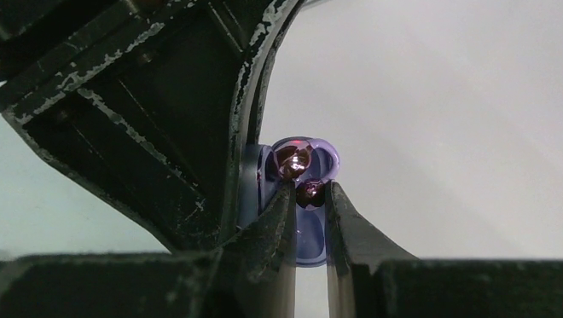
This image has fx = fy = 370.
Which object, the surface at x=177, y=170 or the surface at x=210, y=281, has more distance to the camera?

The surface at x=177, y=170

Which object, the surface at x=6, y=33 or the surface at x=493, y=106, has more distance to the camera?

The surface at x=493, y=106

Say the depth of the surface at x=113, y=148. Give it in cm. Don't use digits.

Twelve centimetres

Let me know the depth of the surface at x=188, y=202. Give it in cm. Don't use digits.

Thirteen centimetres

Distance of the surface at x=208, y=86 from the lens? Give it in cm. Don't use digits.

Eleven centimetres

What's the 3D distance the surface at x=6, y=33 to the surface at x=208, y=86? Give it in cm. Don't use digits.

Five centimetres

